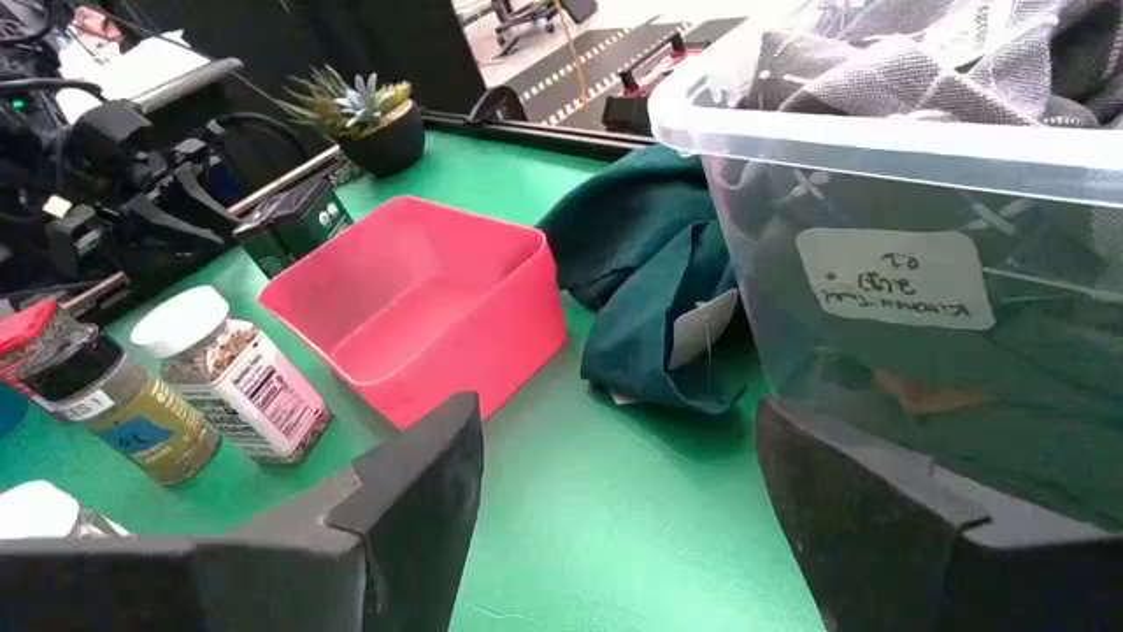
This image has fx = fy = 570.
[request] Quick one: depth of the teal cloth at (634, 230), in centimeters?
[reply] Around 30.4cm
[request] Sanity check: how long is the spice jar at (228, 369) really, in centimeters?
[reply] Around 11.2cm
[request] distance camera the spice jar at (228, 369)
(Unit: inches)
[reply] Around 11.9in
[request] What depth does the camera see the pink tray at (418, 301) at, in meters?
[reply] Around 0.425m
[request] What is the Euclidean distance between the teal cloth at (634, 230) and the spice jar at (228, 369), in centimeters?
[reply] Around 22.8cm
